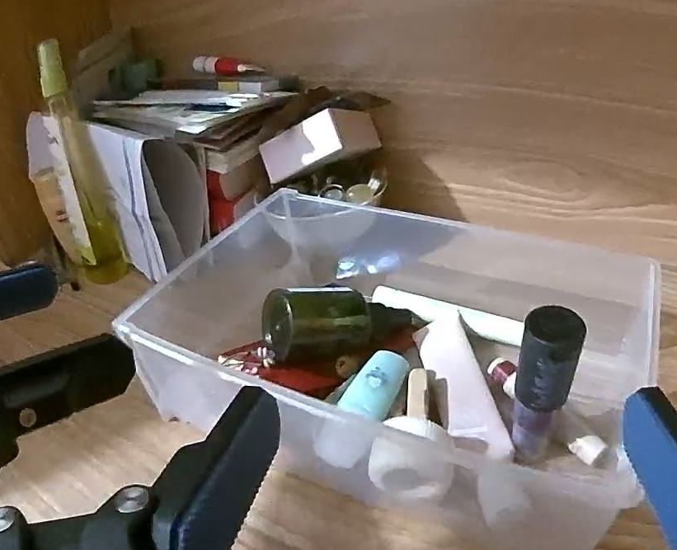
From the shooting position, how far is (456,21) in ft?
1.121

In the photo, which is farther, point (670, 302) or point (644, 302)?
point (670, 302)

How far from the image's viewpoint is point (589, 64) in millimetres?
308

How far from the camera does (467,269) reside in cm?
31.4

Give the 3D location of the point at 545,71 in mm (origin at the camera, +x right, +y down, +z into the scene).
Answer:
(145, -150, 328)

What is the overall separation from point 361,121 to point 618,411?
29.4cm

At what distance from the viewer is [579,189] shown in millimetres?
361

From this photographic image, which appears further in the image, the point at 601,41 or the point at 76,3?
the point at 76,3

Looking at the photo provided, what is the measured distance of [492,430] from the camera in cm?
24.4

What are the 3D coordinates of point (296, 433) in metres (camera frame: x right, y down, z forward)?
(-0.021, 0.070, 0.221)

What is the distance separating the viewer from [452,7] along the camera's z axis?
1.107ft

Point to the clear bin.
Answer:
[224, 377]

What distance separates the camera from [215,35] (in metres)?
0.457

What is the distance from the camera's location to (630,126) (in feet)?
1.030

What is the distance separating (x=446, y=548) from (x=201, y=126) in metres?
0.306

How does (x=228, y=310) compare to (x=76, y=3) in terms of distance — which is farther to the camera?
(x=76, y=3)

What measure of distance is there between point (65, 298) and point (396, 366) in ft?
1.089

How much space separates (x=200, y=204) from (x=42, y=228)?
252mm

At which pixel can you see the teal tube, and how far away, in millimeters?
(374, 375), 263 millimeters
